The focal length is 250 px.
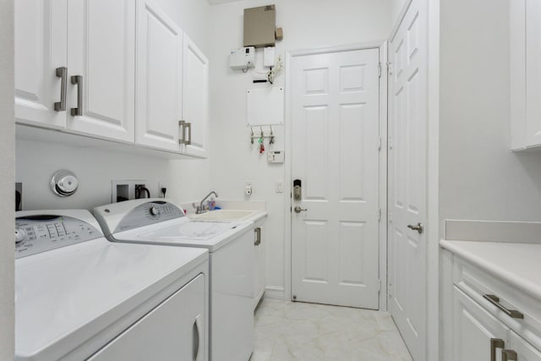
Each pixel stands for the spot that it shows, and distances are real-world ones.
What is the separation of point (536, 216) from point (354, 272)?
1448 mm

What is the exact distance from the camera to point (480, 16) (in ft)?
4.06

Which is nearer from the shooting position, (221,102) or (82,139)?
(82,139)

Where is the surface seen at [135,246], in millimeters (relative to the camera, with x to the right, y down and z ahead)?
(-578, 283, 1063)

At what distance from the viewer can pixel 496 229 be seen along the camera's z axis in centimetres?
121

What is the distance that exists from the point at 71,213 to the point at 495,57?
213cm

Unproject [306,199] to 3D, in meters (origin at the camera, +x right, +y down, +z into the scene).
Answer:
(0.36, 0.19, 2.49)

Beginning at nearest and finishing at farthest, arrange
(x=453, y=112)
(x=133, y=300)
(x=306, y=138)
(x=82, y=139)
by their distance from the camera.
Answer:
(x=133, y=300), (x=82, y=139), (x=453, y=112), (x=306, y=138)

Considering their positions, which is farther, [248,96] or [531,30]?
[248,96]

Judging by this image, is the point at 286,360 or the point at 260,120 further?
the point at 260,120

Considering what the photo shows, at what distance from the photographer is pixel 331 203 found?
2424mm

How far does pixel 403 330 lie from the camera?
185 centimetres

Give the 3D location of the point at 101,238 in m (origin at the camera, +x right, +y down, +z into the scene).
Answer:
(-0.77, 0.26, 1.12)

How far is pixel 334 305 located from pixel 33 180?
2.42 meters

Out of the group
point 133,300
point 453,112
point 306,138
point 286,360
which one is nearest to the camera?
point 133,300

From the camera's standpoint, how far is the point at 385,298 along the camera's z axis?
2.28 meters

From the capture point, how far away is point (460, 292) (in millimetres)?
1129

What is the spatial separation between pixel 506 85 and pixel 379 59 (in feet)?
4.31

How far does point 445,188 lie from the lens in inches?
50.0

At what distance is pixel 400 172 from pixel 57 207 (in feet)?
7.09

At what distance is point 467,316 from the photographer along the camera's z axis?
3.52ft

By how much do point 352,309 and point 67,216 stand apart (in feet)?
7.66

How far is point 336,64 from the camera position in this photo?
7.95ft
